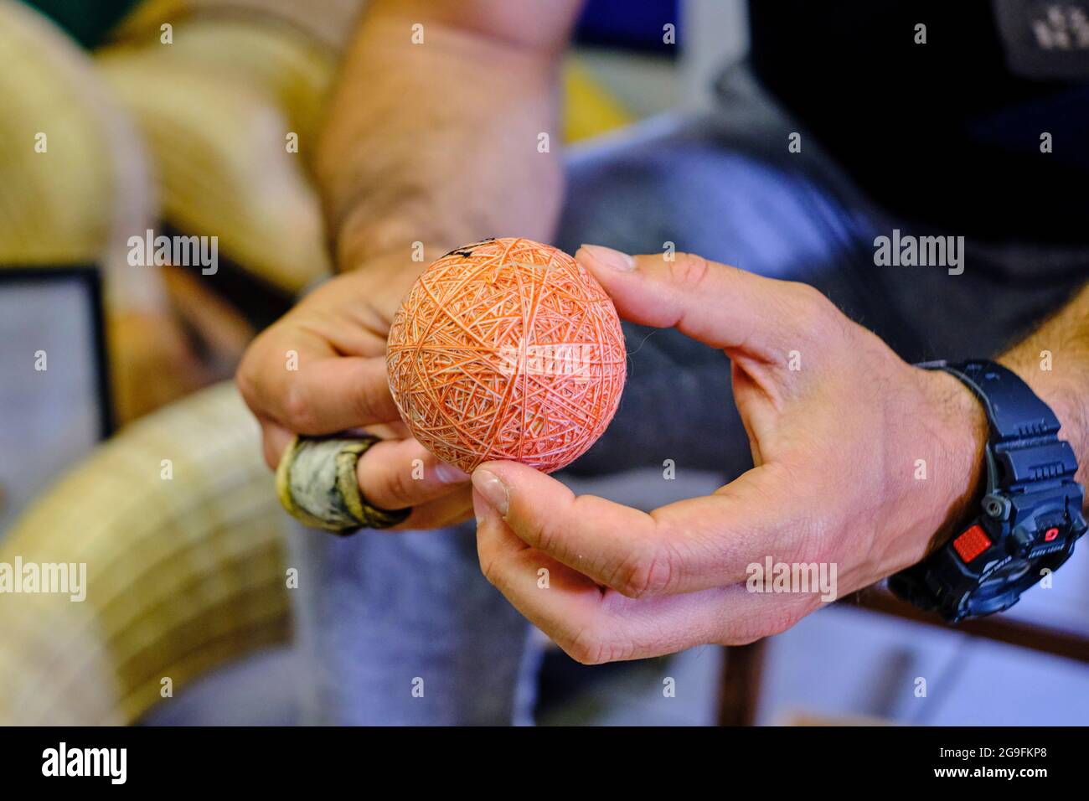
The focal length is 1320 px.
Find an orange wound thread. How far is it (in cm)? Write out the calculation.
Pixel: (505, 355)
Opposite edges: (390, 343), (625, 370)
Apparent span = sqrt((625 - 390)**2 + (370 - 343)**2) = 237 px
Actual span ~ 6.4 cm
Distance from the camera = focal length * actual span / apparent span = 1320 * 6.4 / 237 = 35.6 cm
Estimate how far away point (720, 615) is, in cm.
37.6
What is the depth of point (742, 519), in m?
0.35
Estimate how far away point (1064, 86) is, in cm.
50.5
